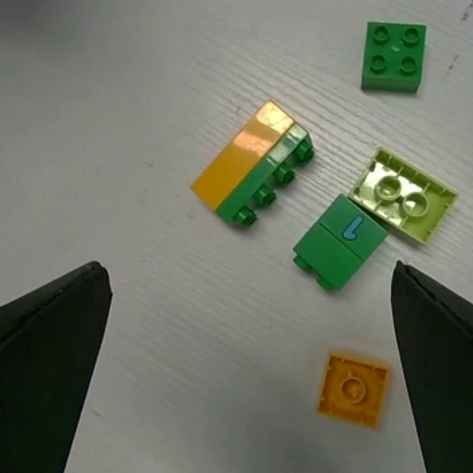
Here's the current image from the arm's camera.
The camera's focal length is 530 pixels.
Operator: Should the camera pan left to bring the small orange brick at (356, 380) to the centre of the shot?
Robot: no
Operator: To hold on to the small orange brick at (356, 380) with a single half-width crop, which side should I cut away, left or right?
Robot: left
